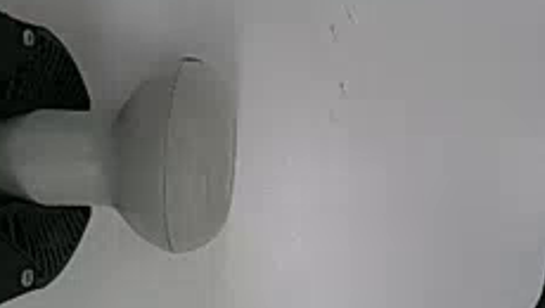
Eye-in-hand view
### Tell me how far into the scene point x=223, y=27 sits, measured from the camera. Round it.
About 23 cm from the camera.

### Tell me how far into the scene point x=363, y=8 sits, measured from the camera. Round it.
About 27 cm from the camera.

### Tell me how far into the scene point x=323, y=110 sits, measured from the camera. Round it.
About 27 cm from the camera.

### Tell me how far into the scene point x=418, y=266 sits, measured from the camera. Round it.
About 33 cm from the camera.

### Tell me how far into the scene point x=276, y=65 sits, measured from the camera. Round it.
About 25 cm from the camera.

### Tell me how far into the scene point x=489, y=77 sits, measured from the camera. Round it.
About 33 cm from the camera.

